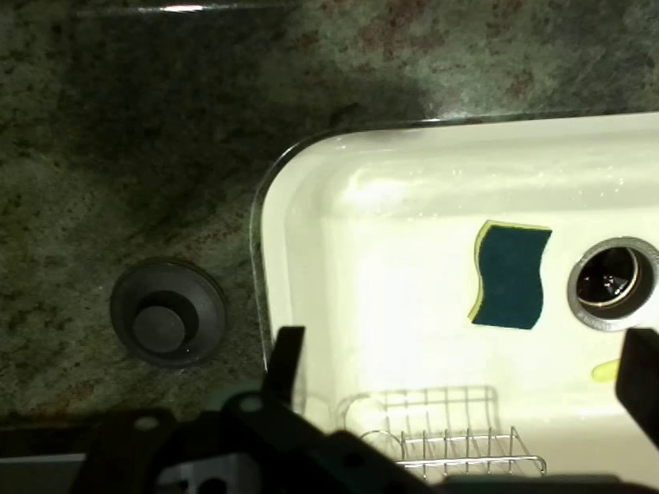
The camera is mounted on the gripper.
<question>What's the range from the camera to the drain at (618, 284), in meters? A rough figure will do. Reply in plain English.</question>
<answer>Looking through the camera, the drain at (618, 284) is about 0.67 meters away.</answer>
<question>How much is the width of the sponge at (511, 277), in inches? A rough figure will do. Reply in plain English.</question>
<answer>From the image, the width of the sponge at (511, 277) is estimated at 3 inches.</answer>
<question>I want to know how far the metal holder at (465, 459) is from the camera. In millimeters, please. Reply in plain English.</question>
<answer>From the viewpoint of this photo, the metal holder at (465, 459) is 684 millimeters away.</answer>
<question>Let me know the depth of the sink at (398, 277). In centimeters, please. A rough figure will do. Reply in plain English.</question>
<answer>The depth of the sink at (398, 277) is 64 centimeters.</answer>
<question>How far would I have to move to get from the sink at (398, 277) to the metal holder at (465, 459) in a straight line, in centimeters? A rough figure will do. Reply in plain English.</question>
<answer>The straight-line distance between the sink at (398, 277) and the metal holder at (465, 459) is 23 centimeters.</answer>
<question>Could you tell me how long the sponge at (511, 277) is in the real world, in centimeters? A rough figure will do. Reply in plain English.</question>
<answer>The real-world length of the sponge at (511, 277) comes to approximately 12 centimeters.</answer>
